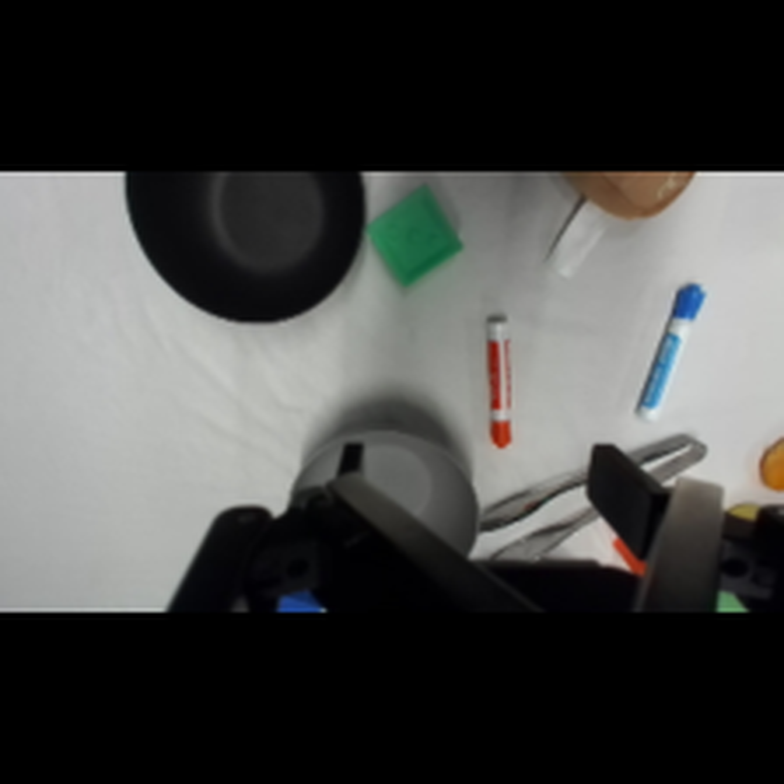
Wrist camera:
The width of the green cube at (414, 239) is 55 millimeters.
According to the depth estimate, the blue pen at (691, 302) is 375 millimeters from the camera.
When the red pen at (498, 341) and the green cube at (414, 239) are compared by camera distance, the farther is the red pen.
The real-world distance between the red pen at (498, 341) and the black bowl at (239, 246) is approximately 248 millimeters.
